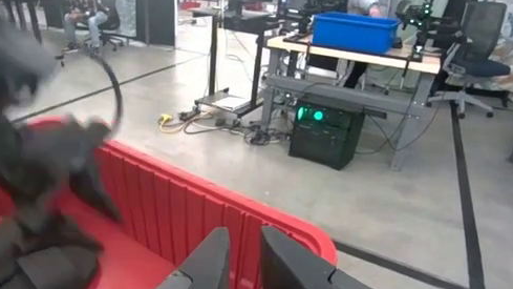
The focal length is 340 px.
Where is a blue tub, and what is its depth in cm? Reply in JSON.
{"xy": [354, 31], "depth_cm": 263.8}
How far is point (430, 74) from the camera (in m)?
2.476
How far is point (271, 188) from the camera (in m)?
2.561
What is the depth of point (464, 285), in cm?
184.1
